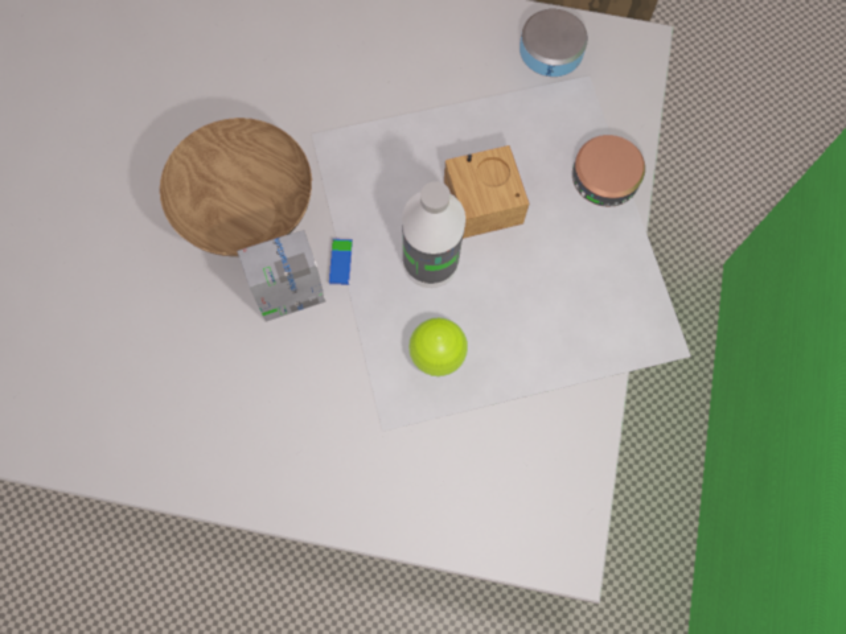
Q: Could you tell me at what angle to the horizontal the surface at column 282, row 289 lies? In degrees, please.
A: 90°
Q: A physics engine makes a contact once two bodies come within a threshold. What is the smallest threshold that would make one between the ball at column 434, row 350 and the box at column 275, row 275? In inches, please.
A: 4.4 in
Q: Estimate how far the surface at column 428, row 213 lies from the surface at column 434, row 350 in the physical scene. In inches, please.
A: 6.0 in
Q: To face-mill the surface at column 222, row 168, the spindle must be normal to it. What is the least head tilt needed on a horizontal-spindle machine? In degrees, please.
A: 40°
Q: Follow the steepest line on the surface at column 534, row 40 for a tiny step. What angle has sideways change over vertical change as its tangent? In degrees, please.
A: 89°
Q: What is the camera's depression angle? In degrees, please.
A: 71°
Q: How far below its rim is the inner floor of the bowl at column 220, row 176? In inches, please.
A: 3.1 in
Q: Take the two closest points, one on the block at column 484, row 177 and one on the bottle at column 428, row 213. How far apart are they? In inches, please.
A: 0.5 in
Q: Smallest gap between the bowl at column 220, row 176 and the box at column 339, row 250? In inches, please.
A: 2.0 in
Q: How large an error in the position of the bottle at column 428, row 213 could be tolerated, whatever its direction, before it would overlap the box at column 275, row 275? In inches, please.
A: 3.9 in
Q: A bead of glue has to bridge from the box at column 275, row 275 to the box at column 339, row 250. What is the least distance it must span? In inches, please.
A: 0.4 in
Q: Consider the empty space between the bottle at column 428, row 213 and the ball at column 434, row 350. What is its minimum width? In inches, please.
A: 2.0 in
